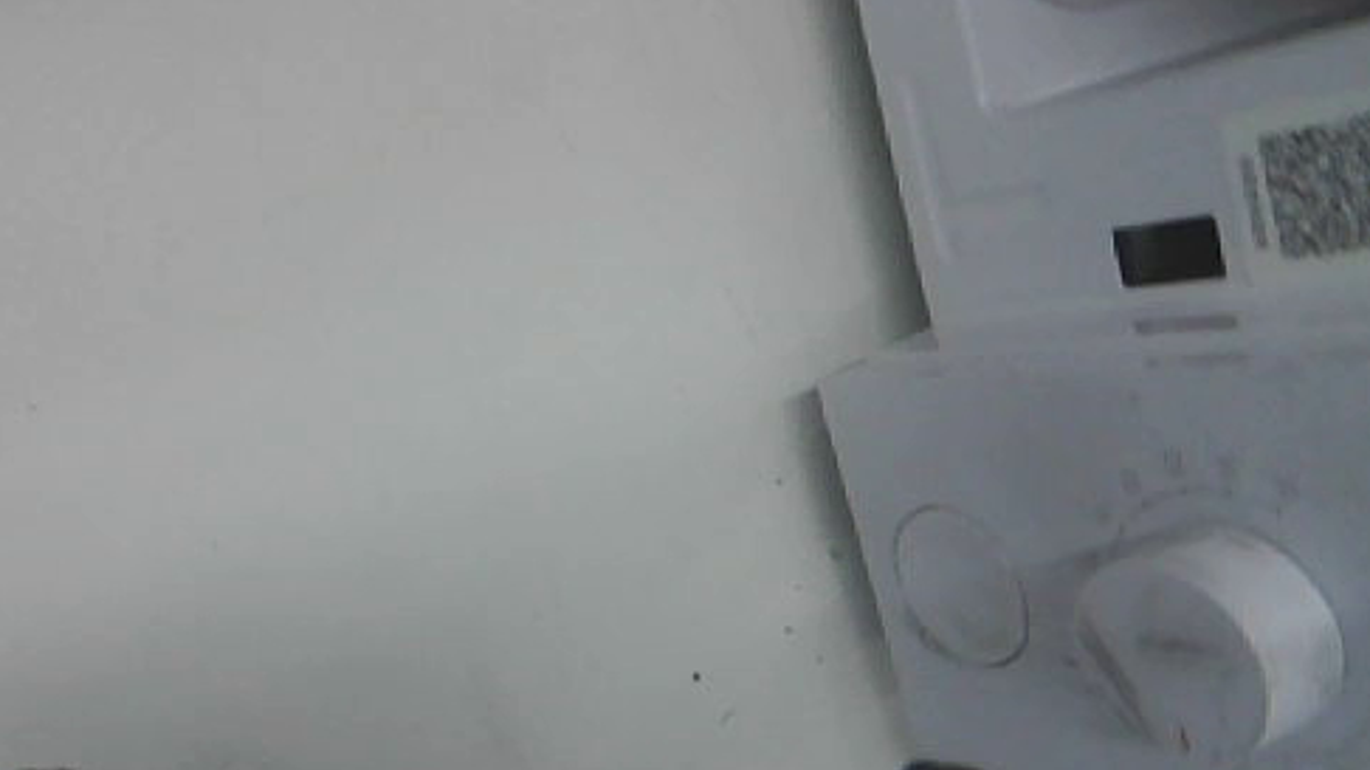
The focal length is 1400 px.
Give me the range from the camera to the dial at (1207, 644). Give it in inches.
Around 8.7 in.
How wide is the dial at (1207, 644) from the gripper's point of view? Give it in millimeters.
Around 34 mm.
